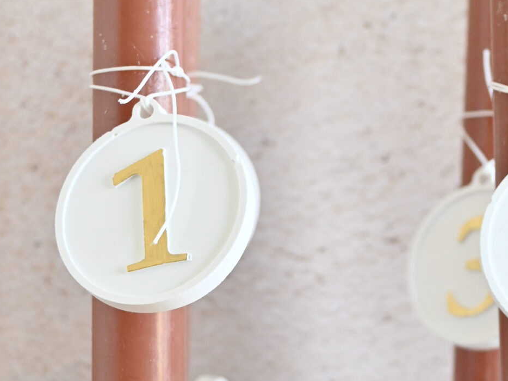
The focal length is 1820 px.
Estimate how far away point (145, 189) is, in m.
0.45
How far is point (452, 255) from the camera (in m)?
0.56
